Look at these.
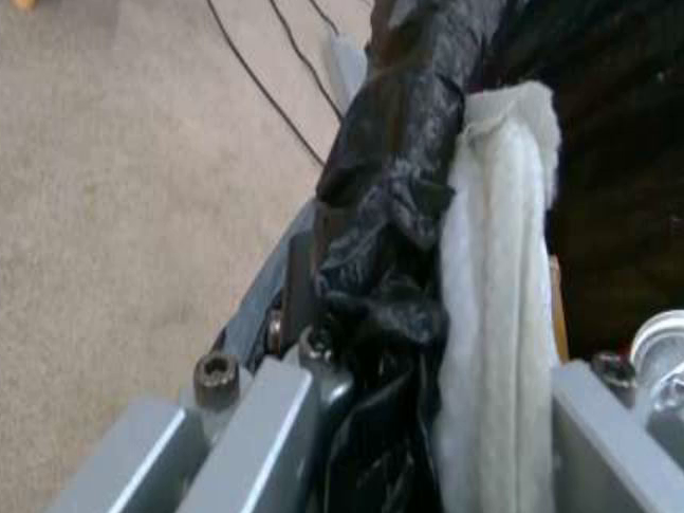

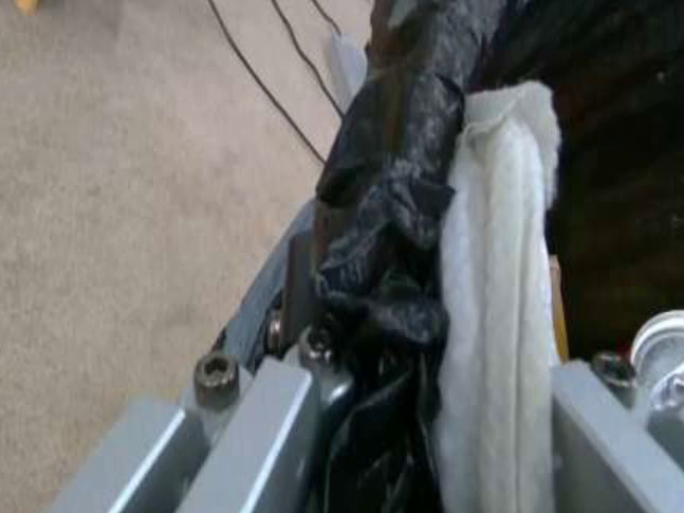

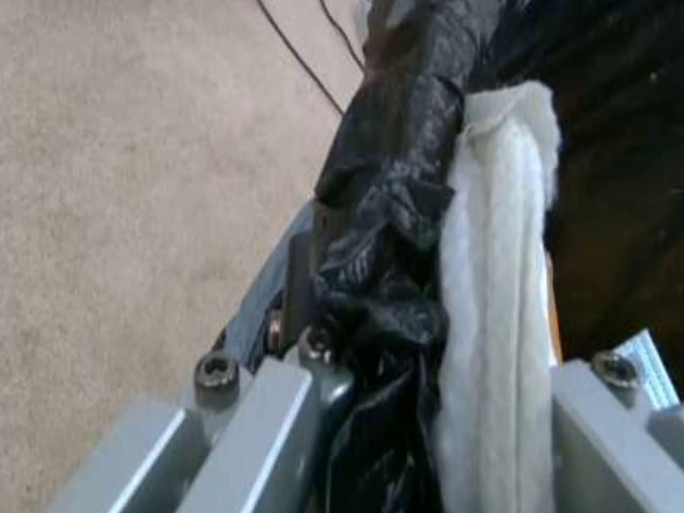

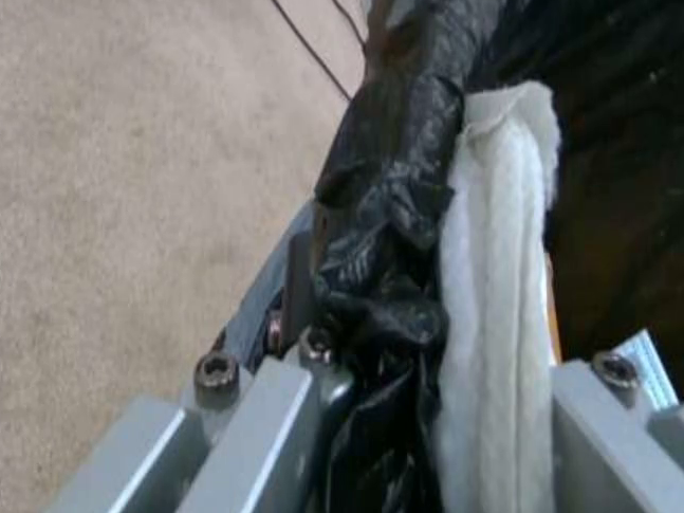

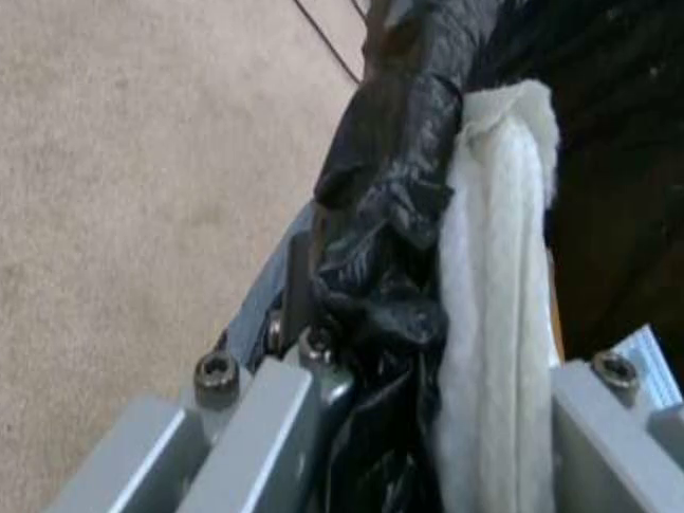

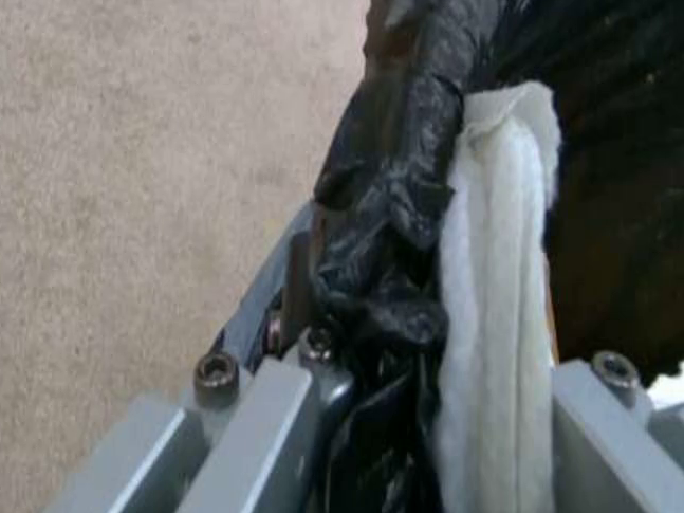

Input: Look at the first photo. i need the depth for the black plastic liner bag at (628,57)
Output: About 0.174 m
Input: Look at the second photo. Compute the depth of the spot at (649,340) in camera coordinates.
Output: About 0.177 m
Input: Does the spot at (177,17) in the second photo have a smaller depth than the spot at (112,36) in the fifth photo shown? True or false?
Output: False
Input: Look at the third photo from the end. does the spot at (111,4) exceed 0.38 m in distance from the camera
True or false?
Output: True
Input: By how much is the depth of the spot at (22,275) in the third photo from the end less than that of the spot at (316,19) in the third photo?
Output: 0.728 m
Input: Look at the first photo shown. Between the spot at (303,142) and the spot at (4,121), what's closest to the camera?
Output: The spot at (4,121)
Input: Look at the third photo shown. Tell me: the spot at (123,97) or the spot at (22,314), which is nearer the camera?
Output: The spot at (22,314)
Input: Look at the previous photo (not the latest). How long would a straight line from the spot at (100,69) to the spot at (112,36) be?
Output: About 0.060 m
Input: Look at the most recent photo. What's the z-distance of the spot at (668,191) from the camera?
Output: About 0.204 m
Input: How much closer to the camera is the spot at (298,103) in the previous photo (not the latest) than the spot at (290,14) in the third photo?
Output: 0.277 m
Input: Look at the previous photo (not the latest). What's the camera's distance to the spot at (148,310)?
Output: About 0.566 m
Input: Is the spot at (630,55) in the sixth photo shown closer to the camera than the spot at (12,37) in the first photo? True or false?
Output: True
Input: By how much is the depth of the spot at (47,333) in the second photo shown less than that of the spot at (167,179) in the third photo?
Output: 0.162 m
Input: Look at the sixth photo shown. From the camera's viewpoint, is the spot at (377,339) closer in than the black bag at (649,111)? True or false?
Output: True
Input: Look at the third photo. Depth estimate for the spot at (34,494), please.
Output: About 0.462 m
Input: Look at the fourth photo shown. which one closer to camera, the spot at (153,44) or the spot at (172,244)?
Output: The spot at (172,244)
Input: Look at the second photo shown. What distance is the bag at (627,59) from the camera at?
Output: About 0.175 m
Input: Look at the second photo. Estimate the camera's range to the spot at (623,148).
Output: About 0.200 m
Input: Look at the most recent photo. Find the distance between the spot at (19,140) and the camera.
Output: About 0.493 m
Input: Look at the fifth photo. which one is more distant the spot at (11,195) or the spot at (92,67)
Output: The spot at (92,67)
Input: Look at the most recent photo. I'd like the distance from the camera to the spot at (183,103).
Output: About 0.636 m
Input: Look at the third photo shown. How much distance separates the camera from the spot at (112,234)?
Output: About 0.634 m
